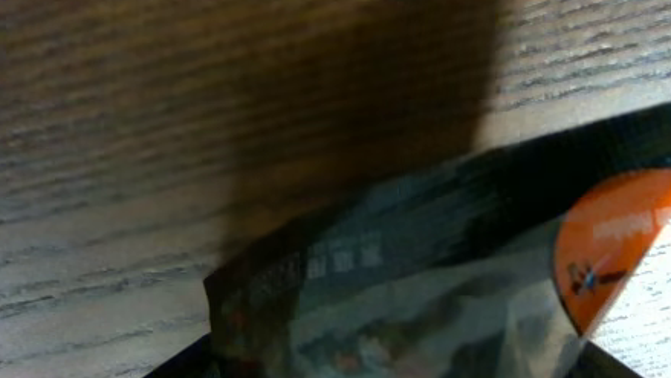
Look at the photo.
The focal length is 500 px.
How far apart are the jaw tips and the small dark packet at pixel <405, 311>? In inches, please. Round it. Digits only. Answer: 1
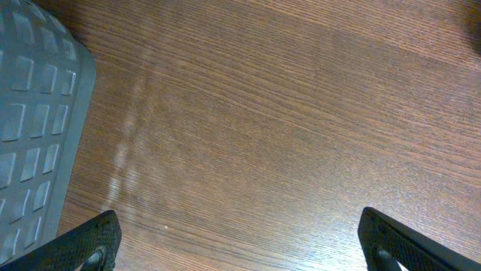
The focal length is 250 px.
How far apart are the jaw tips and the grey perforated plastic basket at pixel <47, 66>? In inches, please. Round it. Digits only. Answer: 8
